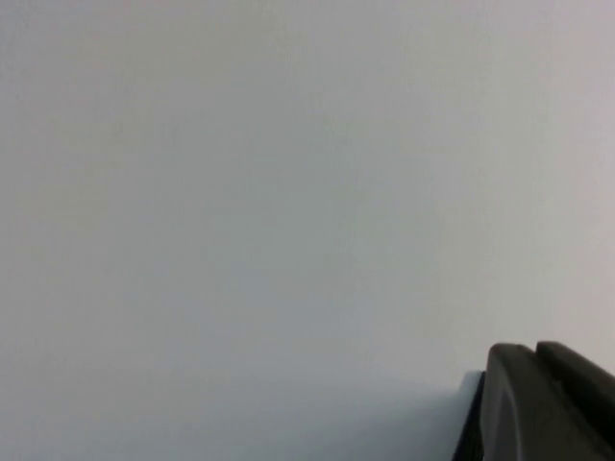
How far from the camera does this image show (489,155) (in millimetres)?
573

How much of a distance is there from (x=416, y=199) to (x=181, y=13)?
0.279 meters

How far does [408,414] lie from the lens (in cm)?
60.2

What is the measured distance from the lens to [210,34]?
533 mm

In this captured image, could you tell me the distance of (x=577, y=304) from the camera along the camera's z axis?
60.5cm

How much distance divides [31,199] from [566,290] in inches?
20.74

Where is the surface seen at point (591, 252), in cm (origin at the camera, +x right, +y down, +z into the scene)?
(28.6, 1.5, 59.9)

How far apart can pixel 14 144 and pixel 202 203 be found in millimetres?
172

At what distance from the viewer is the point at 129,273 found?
55.2 centimetres

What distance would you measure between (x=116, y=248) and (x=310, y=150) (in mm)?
204

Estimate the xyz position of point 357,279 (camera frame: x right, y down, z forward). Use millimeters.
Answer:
(48, 42, 581)

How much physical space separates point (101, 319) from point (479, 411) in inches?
14.97

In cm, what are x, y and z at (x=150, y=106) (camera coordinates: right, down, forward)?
(-14.5, -12.0, 53.6)

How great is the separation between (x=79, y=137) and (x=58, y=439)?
0.288 metres

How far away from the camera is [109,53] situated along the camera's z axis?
528 mm

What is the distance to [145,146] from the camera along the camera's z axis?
539mm

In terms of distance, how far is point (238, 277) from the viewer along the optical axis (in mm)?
563

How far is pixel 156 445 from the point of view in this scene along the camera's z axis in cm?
57.7
